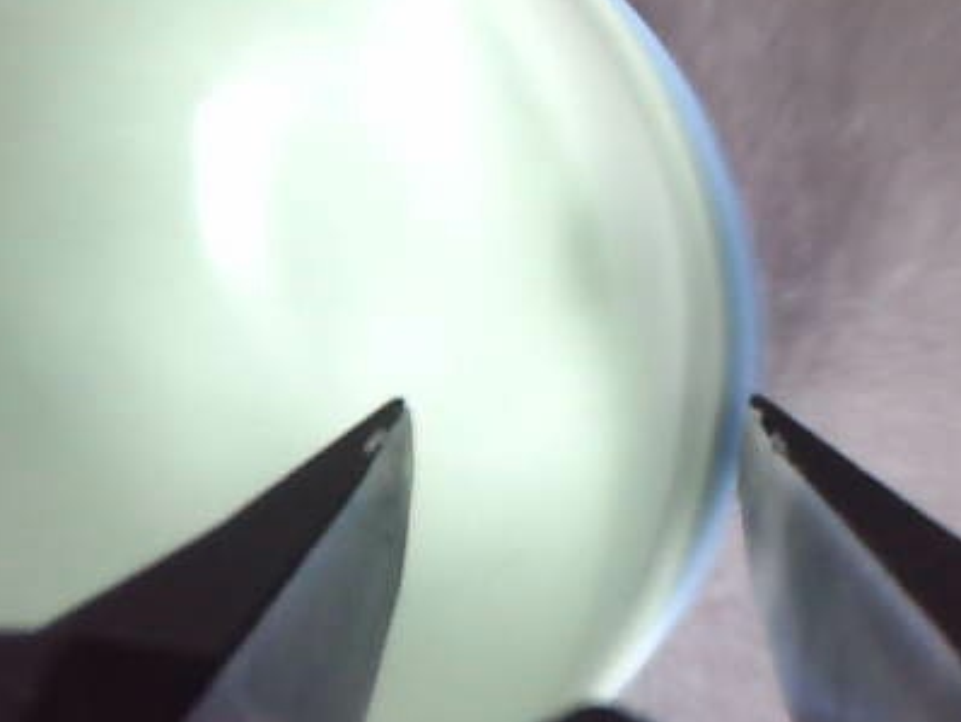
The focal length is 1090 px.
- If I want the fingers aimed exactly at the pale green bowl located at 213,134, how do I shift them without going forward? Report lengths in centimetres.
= 6.9 to the left, 1.2 up
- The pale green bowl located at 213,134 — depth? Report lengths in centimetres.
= 20.8
